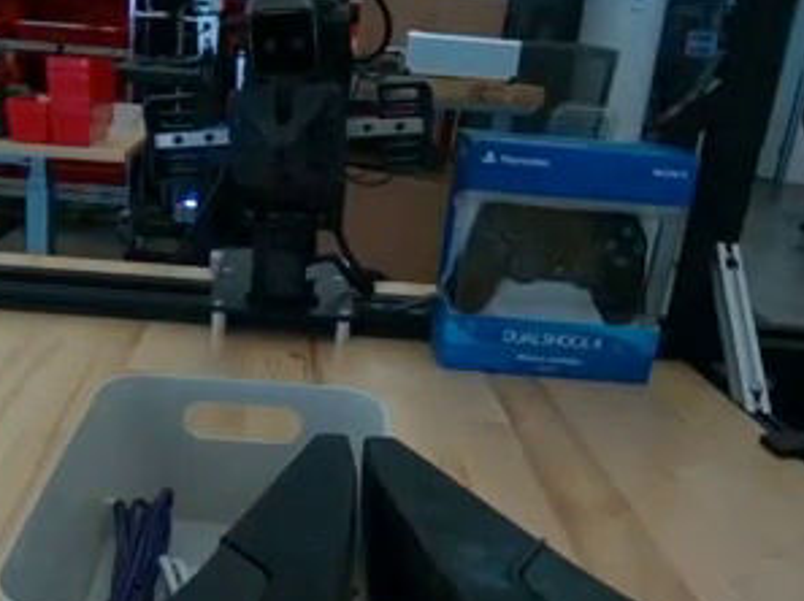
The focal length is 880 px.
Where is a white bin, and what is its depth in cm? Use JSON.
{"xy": [136, 456], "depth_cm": 44.4}
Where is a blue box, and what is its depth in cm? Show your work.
Position in the image: (569, 204)
Edge pixels: (553, 373), (574, 139)
Size in the image = √((574 − 553)² + (373 − 139)²) = 235 px
Actual size ≈ 18.9 cm
Distance = focal length × actual size / size in the image = 880 × 18.9 / 235 = 70.8 cm
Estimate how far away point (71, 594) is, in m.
0.378
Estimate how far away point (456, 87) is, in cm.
243.7
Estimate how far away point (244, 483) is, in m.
0.457
